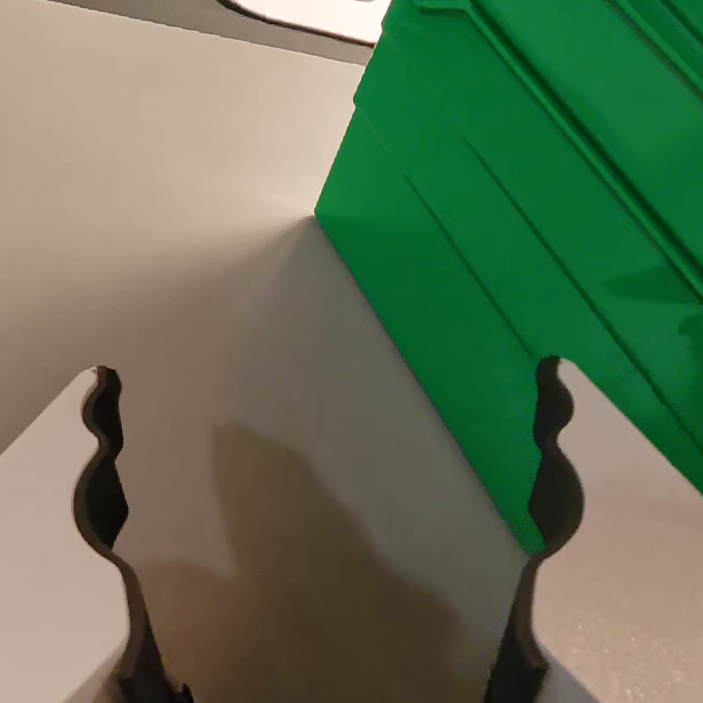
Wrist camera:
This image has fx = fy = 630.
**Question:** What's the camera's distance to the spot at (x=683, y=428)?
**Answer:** The spot at (x=683, y=428) is at a depth of 16.6 centimetres.

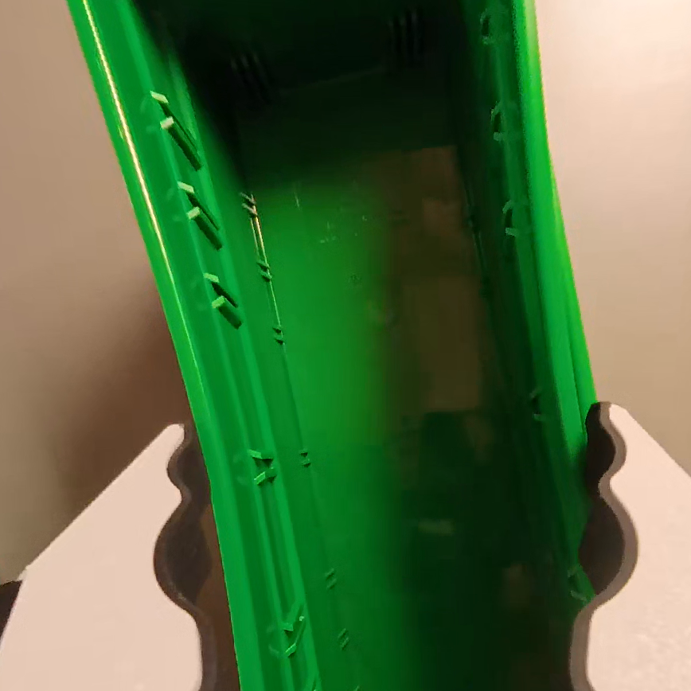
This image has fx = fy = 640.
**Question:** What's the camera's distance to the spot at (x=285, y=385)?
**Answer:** The spot at (x=285, y=385) is at a depth of 22.0 centimetres.

